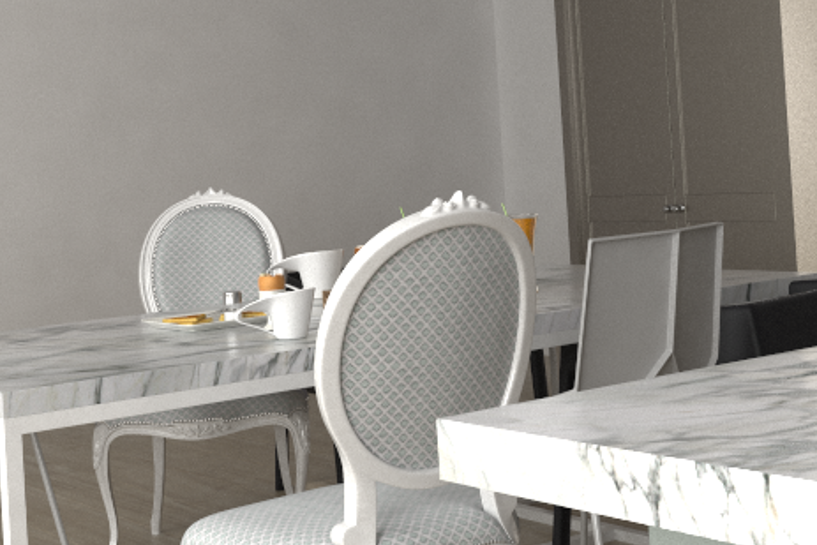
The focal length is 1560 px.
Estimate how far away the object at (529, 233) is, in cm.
321.3
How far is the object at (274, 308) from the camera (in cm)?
267.1
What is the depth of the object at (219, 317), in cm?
299.9
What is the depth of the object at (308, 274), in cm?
342.5
